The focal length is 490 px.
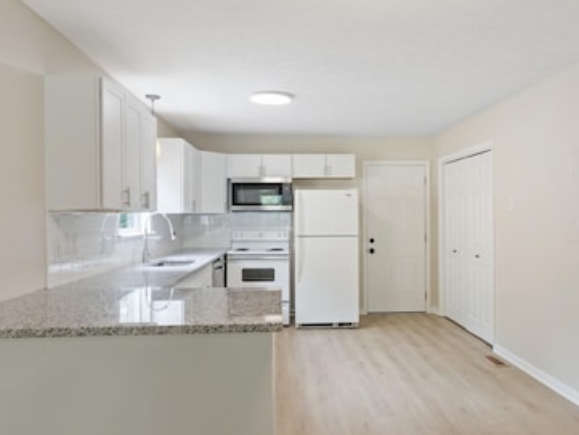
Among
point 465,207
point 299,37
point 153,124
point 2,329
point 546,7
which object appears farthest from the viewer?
point 465,207

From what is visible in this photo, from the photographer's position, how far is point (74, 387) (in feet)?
6.60

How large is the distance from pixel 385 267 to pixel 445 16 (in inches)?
163

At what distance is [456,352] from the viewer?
4512mm

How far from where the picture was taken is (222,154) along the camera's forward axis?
5918 millimetres

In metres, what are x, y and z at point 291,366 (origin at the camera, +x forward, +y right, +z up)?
(4.18, 0.02, -1.28)

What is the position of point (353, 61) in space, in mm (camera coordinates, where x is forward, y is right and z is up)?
(3290, 437, 1041)

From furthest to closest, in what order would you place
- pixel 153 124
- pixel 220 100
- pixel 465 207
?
pixel 465 207 > pixel 220 100 > pixel 153 124

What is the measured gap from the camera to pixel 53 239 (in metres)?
2.78

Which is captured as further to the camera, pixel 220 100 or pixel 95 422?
pixel 220 100

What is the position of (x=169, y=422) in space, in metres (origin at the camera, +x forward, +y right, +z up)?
(2.02, -0.49, -0.85)

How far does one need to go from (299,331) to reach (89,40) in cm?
366

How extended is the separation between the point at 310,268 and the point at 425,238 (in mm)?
1713

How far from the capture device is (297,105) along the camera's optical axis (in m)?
4.53

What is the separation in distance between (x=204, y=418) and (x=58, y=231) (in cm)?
146

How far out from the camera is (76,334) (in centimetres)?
174

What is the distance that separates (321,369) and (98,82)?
9.11 ft

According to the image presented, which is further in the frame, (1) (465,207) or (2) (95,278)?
(1) (465,207)

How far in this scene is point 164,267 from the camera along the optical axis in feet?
13.5

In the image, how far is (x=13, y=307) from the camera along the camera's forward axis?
212 cm

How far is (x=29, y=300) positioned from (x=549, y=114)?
3626 millimetres

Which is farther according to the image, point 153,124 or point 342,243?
point 342,243

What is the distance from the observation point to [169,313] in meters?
1.96
